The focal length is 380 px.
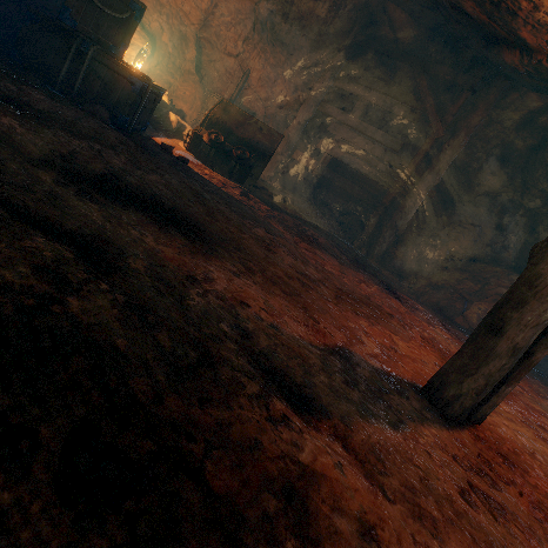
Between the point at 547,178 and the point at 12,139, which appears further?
the point at 547,178

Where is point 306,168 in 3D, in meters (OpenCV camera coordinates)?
(0.93, -3.17, 10.98)

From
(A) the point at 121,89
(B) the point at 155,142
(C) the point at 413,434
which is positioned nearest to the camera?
(C) the point at 413,434

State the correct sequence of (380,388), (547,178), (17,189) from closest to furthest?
(17,189)
(380,388)
(547,178)

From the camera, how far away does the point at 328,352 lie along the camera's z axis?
109 inches

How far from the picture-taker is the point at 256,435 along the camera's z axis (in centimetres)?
142

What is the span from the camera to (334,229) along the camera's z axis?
935cm

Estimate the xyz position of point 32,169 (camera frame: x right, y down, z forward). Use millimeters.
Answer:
(-1646, -711, 2375)

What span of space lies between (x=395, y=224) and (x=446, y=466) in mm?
6557

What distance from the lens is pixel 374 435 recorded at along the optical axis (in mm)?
2146

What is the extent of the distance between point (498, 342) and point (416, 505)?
151 cm

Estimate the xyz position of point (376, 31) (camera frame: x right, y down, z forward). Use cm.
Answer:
(249, -593, 877)

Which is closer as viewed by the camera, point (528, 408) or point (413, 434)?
point (413, 434)

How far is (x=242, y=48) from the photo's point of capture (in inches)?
364

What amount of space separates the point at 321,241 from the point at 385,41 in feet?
19.3

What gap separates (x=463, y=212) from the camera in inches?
359

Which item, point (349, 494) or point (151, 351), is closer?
point (151, 351)

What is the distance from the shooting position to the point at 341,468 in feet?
5.33

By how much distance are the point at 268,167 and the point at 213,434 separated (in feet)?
29.6

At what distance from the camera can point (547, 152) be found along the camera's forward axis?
8.11 metres

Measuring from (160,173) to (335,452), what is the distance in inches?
134

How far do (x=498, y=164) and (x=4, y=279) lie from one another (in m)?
10.2

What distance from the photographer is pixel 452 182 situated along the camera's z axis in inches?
389
